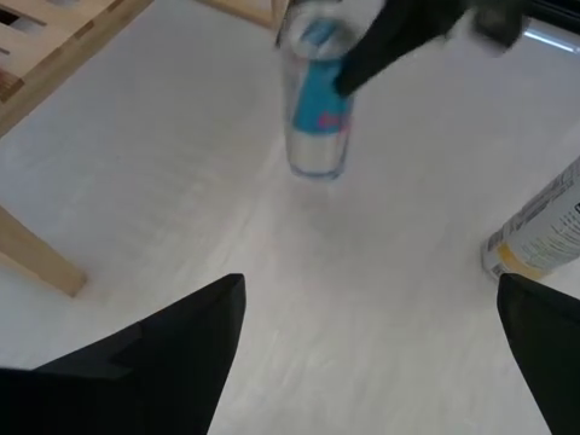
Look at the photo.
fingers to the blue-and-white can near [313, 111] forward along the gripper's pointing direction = 6.3 in
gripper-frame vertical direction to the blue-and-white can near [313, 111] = up
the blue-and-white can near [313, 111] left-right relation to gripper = left
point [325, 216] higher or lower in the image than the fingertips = higher
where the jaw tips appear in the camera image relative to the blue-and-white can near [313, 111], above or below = below
